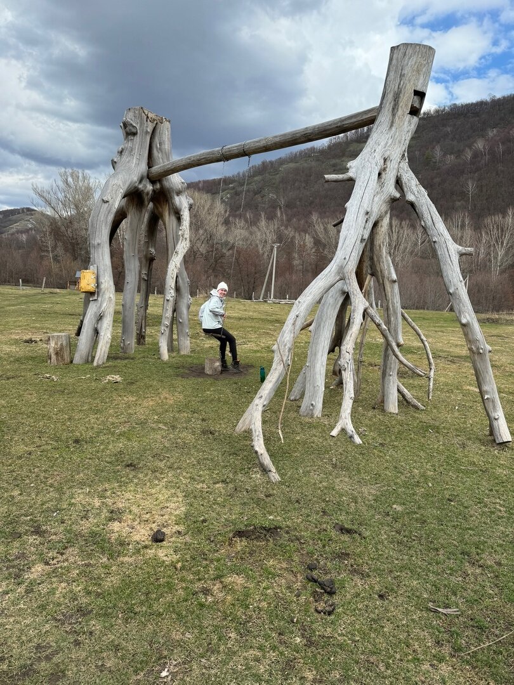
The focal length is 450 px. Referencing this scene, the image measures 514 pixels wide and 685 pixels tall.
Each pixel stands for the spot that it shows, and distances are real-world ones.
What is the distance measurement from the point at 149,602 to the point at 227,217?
57203mm

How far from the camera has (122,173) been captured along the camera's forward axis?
8148 millimetres

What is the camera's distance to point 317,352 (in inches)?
210

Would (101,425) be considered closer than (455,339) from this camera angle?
Yes

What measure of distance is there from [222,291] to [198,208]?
1648 inches

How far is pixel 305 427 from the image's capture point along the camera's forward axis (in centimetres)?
513

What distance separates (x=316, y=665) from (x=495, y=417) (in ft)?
12.3

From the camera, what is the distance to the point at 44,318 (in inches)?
568

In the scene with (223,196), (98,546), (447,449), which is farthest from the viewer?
(223,196)

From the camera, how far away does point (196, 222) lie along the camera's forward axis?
47.4m

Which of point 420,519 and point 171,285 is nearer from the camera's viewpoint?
point 420,519

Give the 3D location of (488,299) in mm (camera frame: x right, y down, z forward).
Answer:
(21670, -4061, 42500)

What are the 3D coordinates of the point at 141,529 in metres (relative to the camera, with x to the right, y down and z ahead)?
(-0.77, 1.24, 3.03)

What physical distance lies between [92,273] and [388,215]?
194 inches

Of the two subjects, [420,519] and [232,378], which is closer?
[420,519]

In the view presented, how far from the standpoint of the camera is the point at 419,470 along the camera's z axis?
13.7ft

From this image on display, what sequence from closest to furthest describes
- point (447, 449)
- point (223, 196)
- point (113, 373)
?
point (447, 449) < point (113, 373) < point (223, 196)

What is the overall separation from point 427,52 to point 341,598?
18.0ft

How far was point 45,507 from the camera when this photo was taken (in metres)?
3.23

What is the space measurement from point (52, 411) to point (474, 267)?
49.4 m

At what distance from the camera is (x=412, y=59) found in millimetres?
5027

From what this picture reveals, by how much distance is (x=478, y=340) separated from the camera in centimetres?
482

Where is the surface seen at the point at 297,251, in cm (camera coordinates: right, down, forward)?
(472, -1067, 5328)
